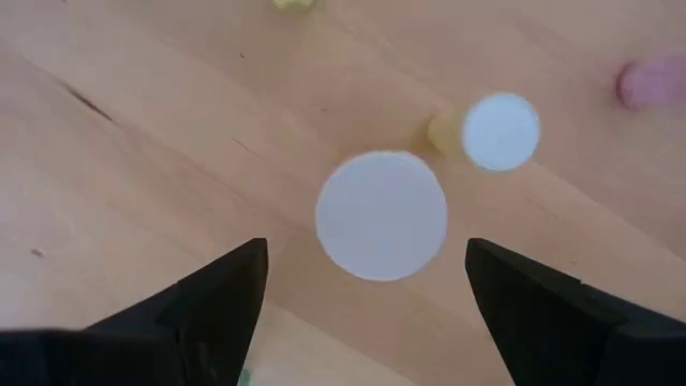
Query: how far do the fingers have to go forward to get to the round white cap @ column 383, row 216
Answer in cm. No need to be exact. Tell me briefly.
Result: 1 cm forward.
